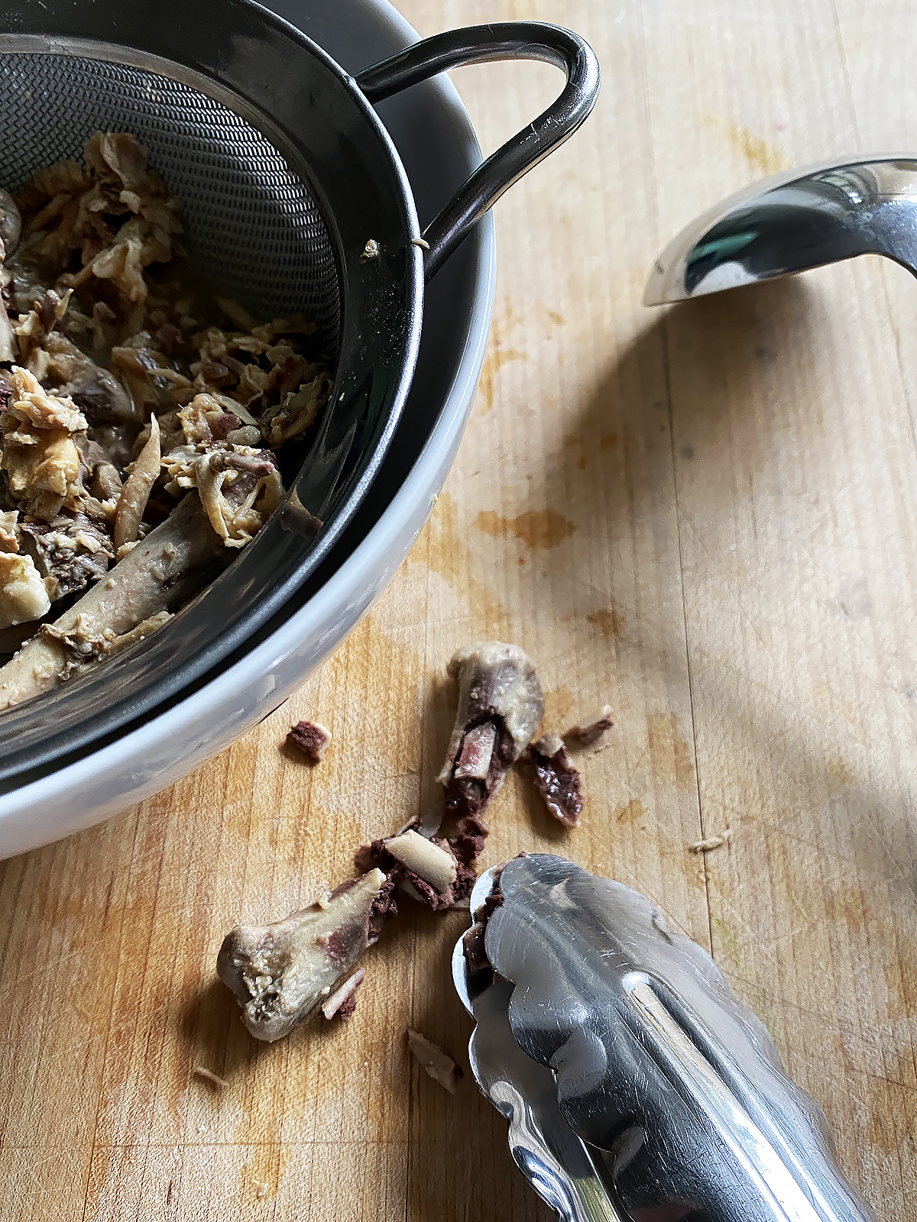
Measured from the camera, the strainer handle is 0.273m away.
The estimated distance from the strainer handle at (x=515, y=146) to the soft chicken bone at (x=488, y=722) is 0.130m.
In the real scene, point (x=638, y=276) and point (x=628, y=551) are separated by 0.085m, point to point.
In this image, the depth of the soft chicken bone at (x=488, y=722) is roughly 0.331m.
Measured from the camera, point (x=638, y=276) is 0.390m away.
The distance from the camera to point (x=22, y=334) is 0.319m.
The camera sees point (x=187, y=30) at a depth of 0.303m.
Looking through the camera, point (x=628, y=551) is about 0.356m away.
